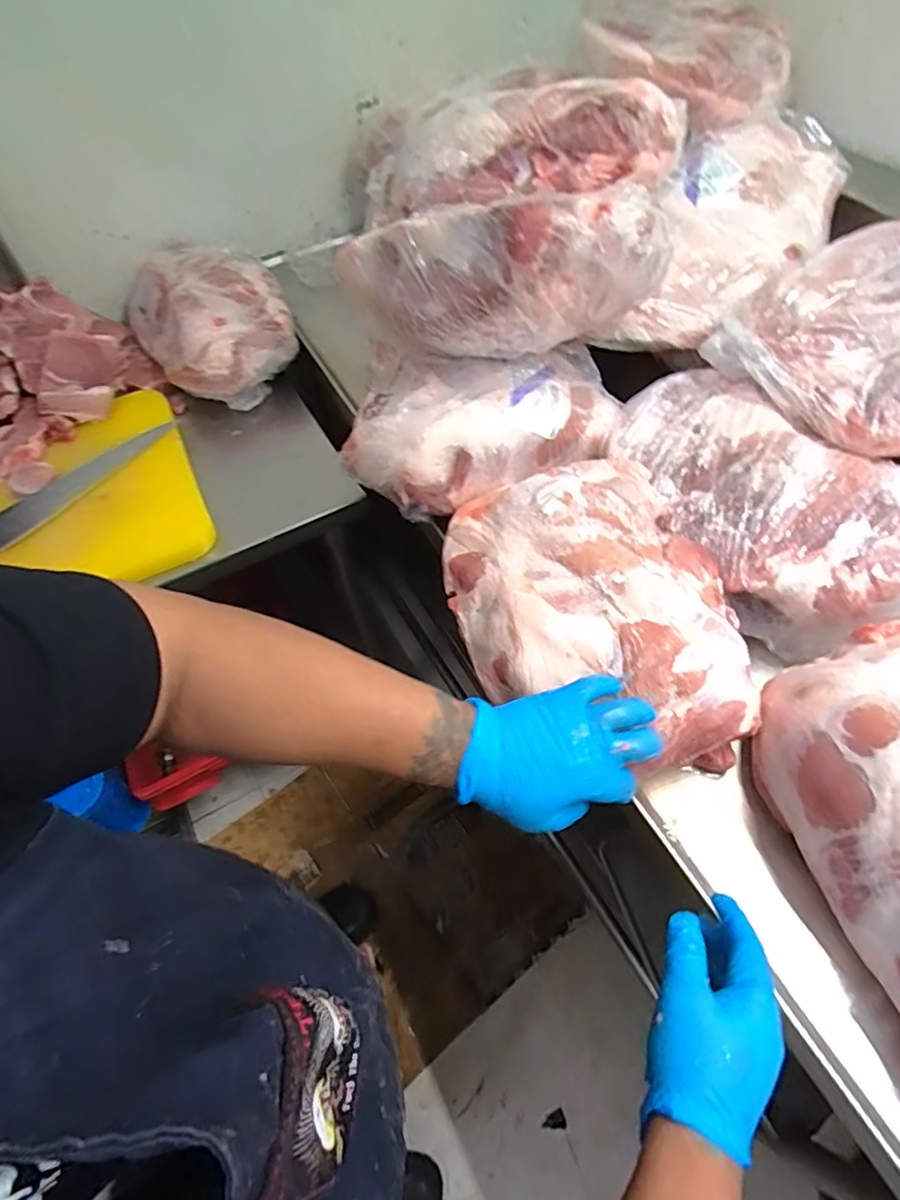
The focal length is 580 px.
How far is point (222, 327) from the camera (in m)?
0.866
